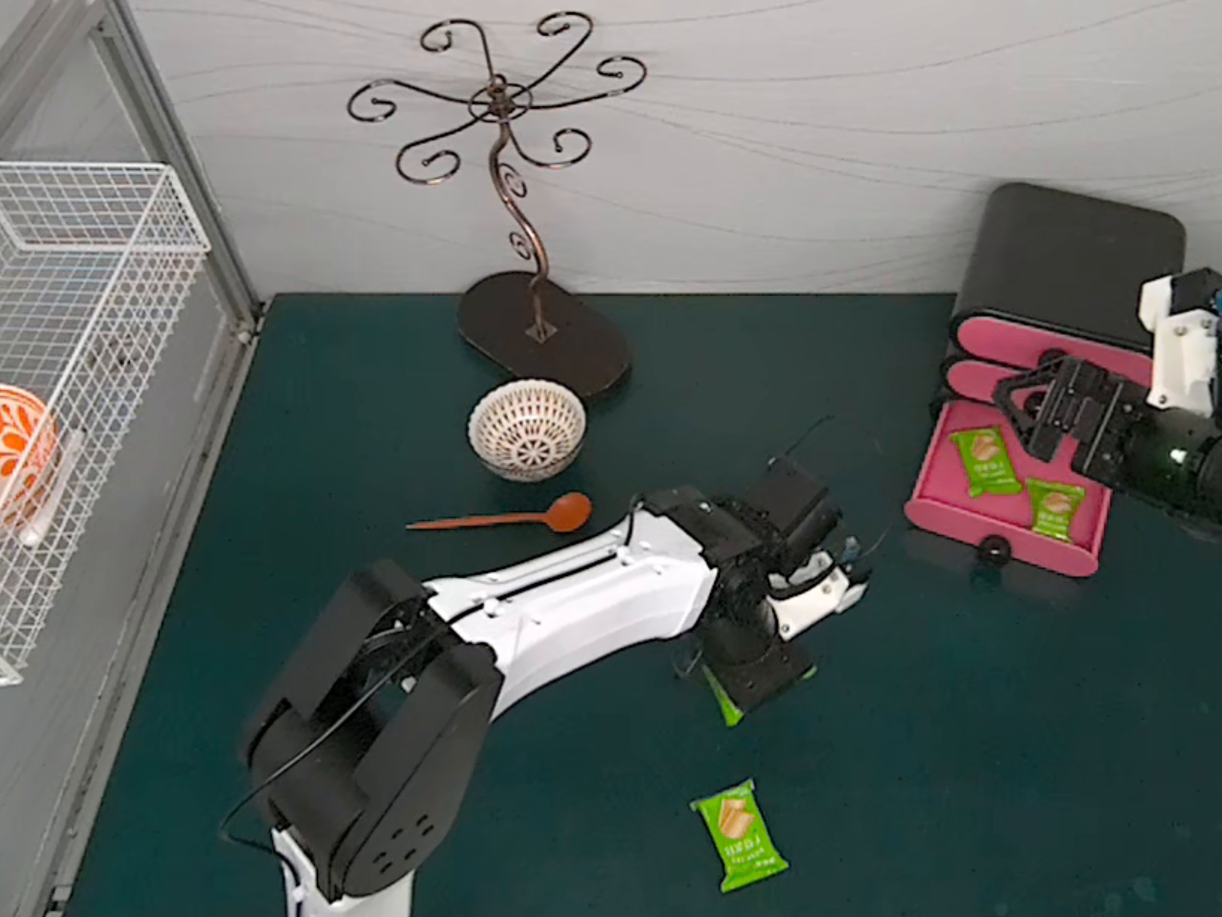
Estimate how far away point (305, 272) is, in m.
1.244
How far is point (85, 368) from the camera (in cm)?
67.2
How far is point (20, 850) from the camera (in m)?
0.878
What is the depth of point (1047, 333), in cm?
98.5
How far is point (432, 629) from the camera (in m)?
0.519
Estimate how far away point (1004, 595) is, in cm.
102.2
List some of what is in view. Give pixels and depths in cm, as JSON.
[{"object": "brown metal hook stand", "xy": [540, 327], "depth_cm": 119.1}, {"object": "white patterned small bowl", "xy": [525, 432], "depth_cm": 110.4}, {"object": "green cookie pack bottom", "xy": [734, 822], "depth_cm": 85.6}]
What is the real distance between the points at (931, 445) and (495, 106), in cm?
51.4
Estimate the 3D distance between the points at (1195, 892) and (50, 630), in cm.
81.7
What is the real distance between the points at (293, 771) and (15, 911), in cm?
61.5
